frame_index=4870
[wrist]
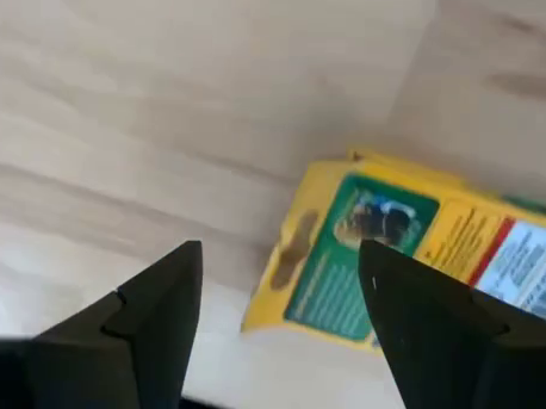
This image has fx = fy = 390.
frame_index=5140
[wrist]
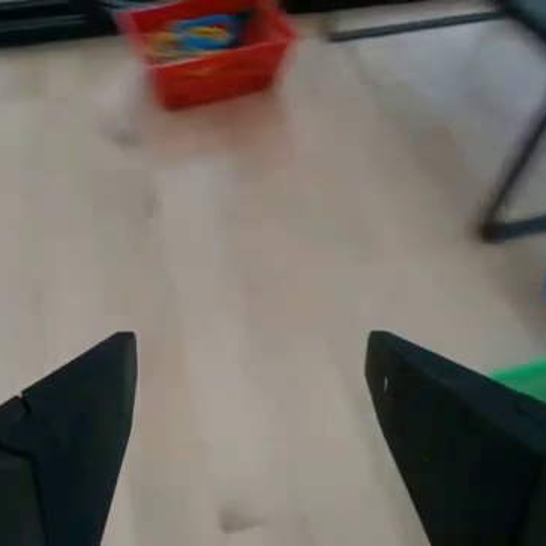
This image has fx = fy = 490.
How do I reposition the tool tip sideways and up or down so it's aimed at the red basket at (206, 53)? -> left by 16 mm and up by 83 mm
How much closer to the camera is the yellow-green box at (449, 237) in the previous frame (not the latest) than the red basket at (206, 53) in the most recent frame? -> 322 mm
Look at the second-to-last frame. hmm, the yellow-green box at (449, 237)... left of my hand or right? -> right
